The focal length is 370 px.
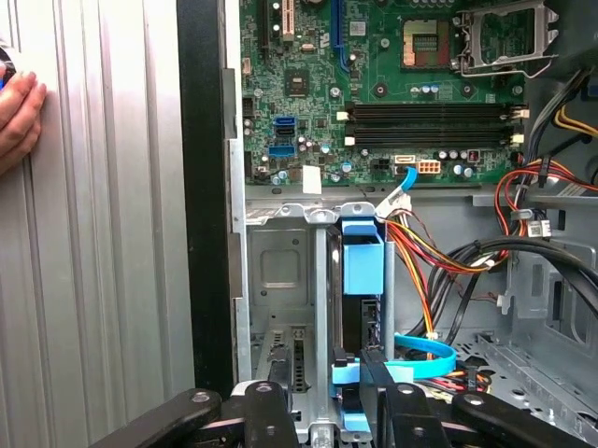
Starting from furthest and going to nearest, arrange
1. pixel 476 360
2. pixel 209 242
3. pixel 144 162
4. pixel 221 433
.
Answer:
pixel 144 162, pixel 476 360, pixel 209 242, pixel 221 433

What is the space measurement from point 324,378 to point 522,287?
0.631ft

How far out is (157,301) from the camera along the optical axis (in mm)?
354

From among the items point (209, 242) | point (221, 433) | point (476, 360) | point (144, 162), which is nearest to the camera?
point (221, 433)

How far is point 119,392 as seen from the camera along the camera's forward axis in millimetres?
364

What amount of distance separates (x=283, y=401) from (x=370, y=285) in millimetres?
103

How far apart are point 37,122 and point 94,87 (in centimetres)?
6.0

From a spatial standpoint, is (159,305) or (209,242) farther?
(159,305)

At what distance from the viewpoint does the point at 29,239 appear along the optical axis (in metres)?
0.345

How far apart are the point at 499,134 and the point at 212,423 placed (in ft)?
1.064

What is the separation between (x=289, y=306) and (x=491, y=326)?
7.76 inches

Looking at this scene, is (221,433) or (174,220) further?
(174,220)

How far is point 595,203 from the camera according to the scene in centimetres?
24.0

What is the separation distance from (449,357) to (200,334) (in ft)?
0.453

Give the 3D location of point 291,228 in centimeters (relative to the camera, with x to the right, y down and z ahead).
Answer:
(-0.7, 0.0, 34.5)

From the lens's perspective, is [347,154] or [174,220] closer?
[347,154]

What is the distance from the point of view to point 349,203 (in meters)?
0.188

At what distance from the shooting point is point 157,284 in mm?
352

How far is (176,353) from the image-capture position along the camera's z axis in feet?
1.182

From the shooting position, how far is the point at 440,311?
0.954ft

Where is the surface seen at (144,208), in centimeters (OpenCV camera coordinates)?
(-14.5, -1.9, 34.5)

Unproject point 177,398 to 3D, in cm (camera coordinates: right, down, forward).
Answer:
(-3.3, 4.6, 10.0)

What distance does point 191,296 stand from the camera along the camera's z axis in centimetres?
17.5
